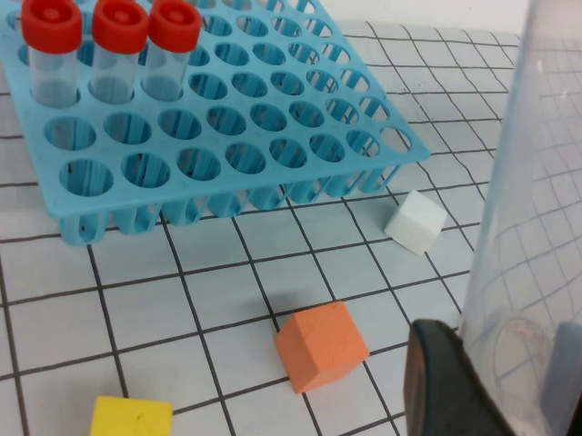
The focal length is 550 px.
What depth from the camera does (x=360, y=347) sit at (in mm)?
322

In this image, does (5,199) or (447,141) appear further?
(447,141)

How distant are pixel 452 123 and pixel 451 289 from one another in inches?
8.42

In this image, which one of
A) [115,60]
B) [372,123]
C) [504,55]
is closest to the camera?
[115,60]

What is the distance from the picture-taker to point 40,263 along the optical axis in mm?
315

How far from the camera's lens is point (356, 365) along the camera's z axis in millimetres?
329

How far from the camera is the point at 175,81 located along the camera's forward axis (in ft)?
1.157

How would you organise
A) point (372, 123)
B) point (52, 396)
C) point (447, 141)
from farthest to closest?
point (447, 141), point (372, 123), point (52, 396)

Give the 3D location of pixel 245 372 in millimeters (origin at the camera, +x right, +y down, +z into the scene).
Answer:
(-28, 88, 327)

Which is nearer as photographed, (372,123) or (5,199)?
(5,199)

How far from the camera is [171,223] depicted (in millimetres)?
374

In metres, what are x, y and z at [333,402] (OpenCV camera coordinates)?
(0.024, 0.109, 0.336)

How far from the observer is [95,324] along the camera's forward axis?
30.7 centimetres

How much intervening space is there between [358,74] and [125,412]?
327 millimetres

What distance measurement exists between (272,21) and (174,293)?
0.258 m

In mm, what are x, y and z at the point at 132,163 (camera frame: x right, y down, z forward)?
(-96, -36, 334)

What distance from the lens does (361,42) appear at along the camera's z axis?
1.999 feet

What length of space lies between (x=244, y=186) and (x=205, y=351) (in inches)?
4.01

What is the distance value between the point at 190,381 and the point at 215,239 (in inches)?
4.08

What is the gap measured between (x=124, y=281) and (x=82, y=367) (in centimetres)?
5.8

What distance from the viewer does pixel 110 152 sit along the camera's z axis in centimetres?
32.0

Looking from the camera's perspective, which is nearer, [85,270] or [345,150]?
[85,270]

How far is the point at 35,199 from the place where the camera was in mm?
340
